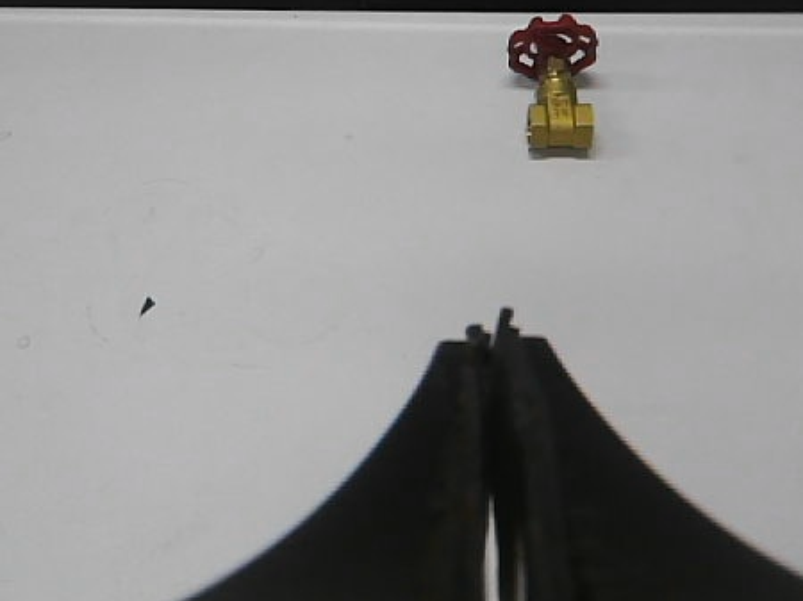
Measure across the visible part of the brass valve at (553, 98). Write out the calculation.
Actual size ≈ 7.2 cm
Edge pixels: (553, 22), (553, 147)
Apparent size = 147 - 22 = 125 px
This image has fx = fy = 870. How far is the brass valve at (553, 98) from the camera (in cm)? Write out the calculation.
Depth = focal length * actual size / apparent size = 870 * 7.2 / 125 = 50.1 cm
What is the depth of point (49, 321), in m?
0.391
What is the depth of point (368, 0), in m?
0.563
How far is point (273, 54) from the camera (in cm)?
52.7
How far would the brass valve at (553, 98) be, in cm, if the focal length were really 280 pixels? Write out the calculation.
Depth = focal length * actual size / apparent size = 280 * 7.2 / 125 = 16.1 cm
